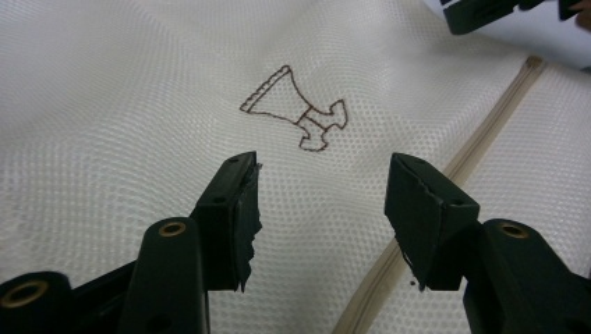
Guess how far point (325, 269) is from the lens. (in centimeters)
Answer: 16.0 cm or so.
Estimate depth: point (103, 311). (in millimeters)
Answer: The camera is 60 mm from point (103, 311).
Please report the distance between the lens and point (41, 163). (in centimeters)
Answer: Depth: 18.2 cm.
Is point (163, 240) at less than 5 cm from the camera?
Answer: No.
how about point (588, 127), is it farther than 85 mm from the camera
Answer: Yes.
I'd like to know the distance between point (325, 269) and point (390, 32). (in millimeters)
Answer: They're about 225 mm apart.
